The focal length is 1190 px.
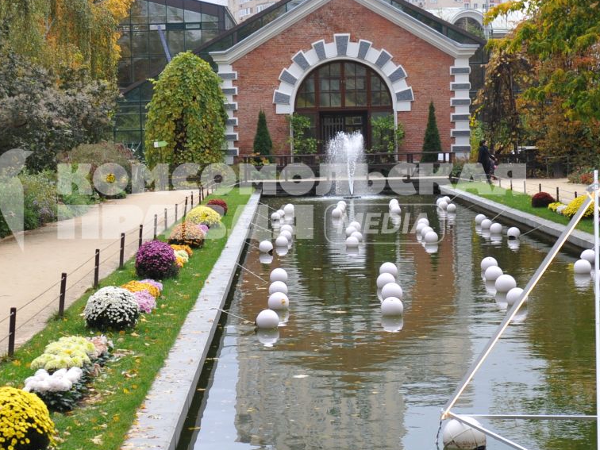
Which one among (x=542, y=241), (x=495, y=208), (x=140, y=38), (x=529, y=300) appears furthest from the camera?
(x=140, y=38)

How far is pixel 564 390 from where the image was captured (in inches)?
449

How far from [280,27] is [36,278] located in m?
34.0

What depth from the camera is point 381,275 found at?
17461 mm

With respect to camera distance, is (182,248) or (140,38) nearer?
(182,248)

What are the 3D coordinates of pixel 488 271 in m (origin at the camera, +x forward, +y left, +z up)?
(18.85, -2.93, -0.71)

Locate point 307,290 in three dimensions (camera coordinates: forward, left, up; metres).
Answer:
(18.43, -0.11, -1.01)

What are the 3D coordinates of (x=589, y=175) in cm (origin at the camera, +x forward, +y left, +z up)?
(3829, -911, 159)

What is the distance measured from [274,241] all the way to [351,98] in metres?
26.5

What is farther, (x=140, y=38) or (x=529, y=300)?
(x=140, y=38)

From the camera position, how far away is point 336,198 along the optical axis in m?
40.4

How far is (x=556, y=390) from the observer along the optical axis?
11419 millimetres

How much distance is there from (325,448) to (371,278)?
10363mm

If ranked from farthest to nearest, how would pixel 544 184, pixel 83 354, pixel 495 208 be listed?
pixel 544 184 → pixel 495 208 → pixel 83 354

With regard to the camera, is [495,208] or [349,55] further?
[349,55]

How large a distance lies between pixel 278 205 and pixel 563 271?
17.5m

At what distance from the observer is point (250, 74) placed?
1981 inches

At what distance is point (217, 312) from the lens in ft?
48.9

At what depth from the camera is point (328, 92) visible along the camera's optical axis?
5091cm

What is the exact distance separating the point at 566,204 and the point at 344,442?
20.1 metres

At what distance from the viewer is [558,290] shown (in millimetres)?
18543

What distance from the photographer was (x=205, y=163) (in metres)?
46.4

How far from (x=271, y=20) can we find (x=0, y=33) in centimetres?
2344
